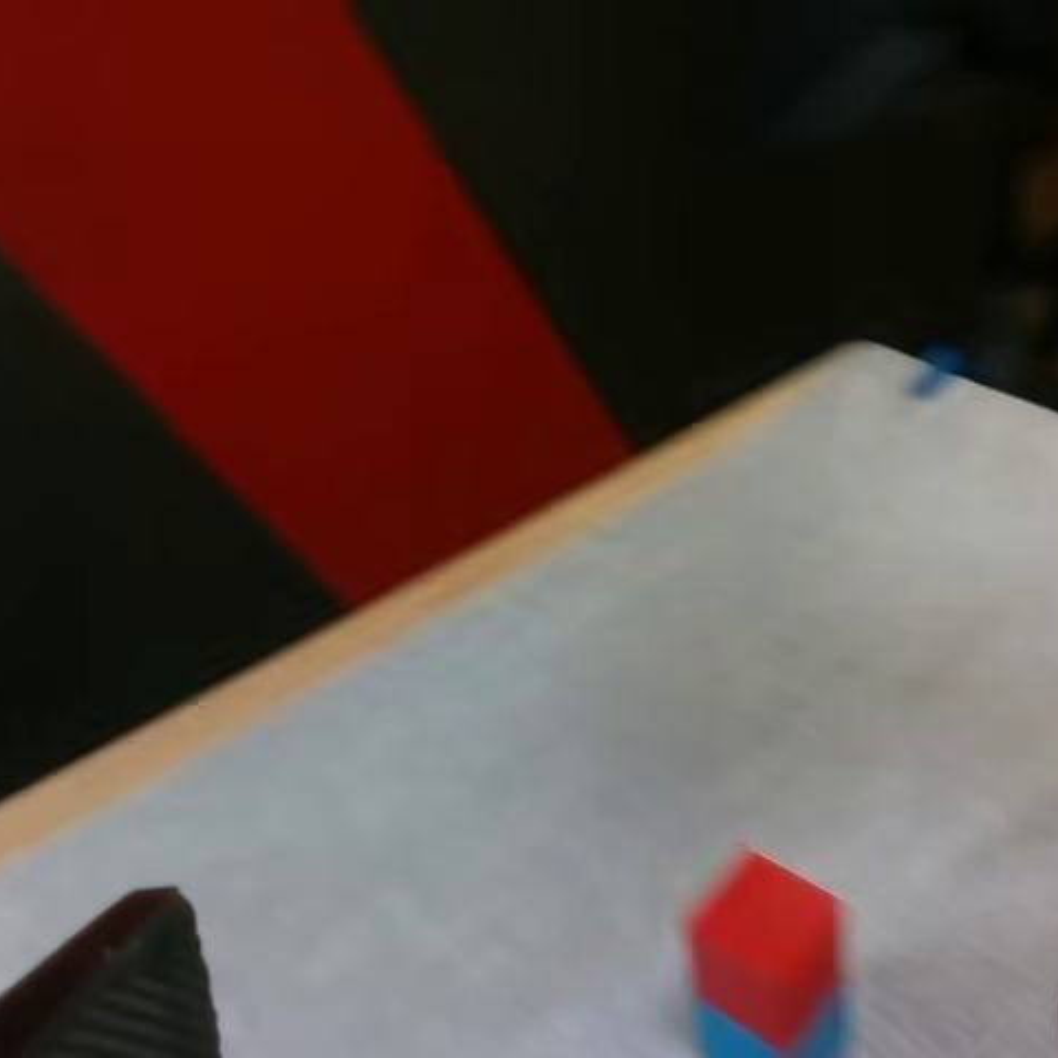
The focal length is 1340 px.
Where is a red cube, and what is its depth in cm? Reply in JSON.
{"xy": [765, 937], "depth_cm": 43.9}
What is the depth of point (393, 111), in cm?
96.5
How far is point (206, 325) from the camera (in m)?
0.950
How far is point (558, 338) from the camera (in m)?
1.148
